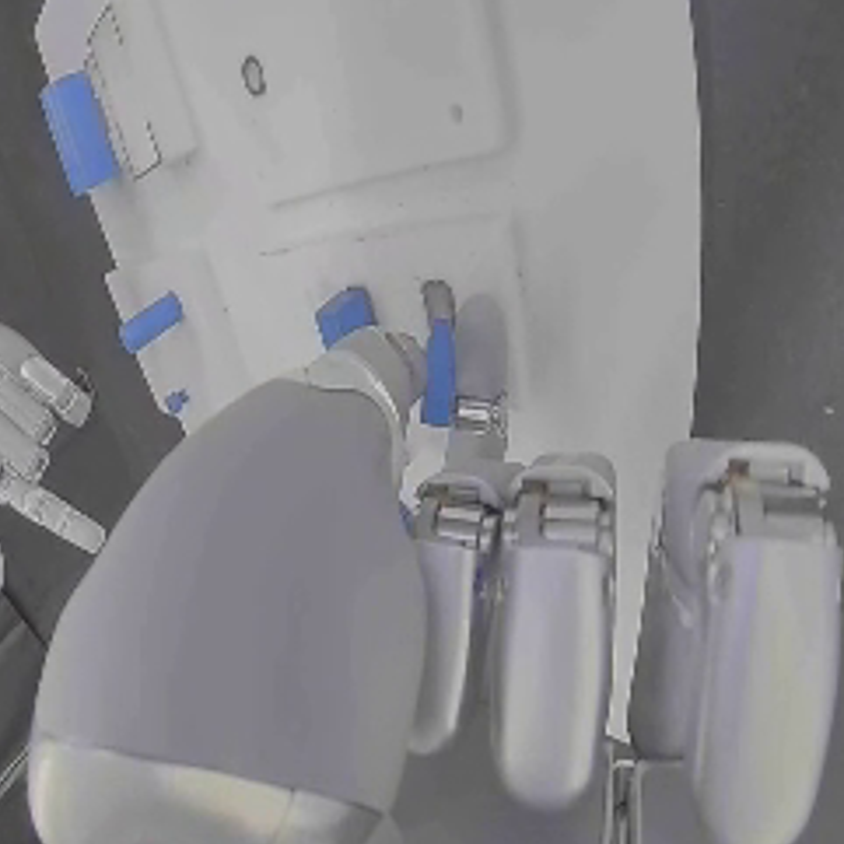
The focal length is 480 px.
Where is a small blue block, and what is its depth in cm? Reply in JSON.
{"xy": [71, 110], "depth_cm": 23.6}
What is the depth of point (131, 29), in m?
0.177
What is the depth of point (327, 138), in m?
0.149
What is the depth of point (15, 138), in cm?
43.7
